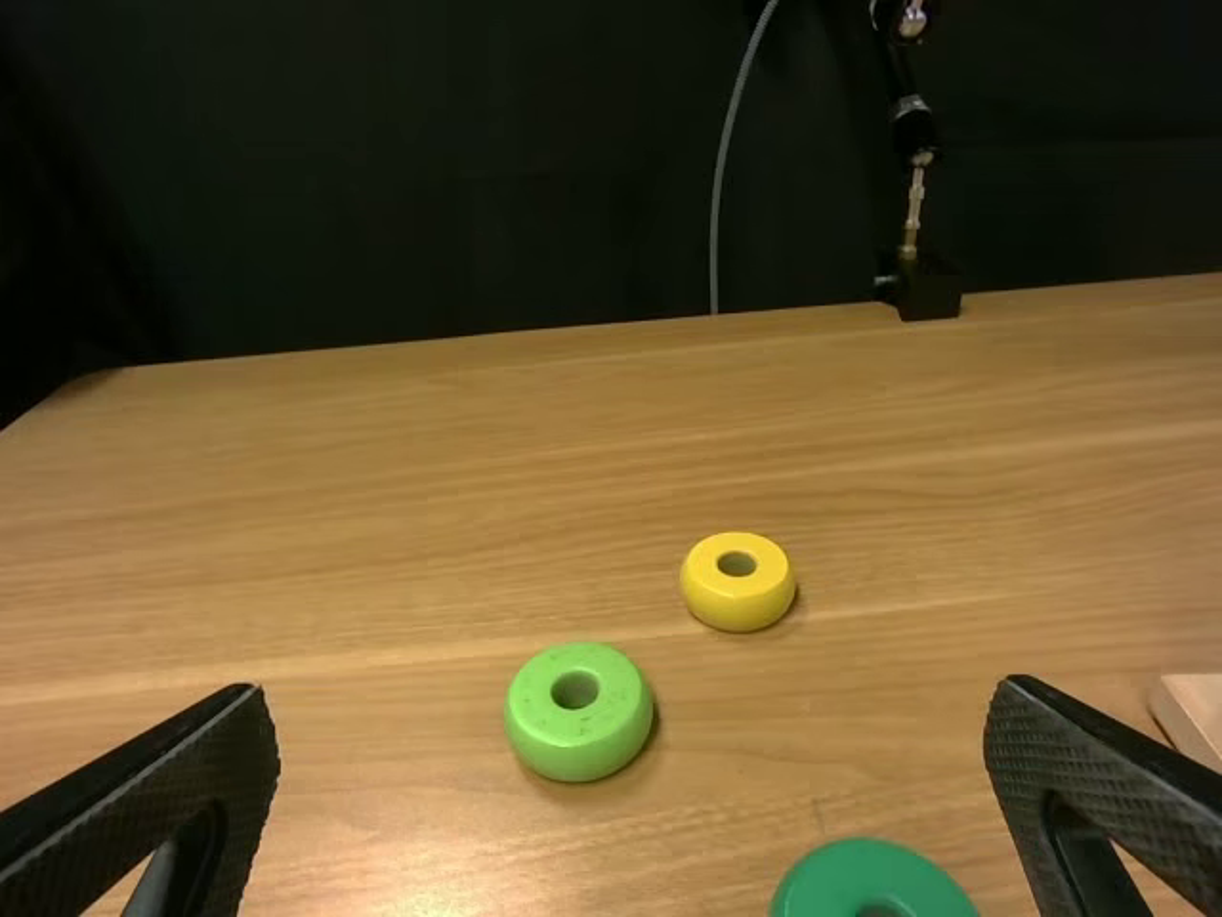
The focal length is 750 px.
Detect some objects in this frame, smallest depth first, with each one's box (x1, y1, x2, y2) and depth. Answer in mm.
- light green ring: [504, 642, 653, 781], 245 mm
- yellow ring: [680, 533, 796, 632], 307 mm
- black clamp mount: [871, 0, 962, 321], 566 mm

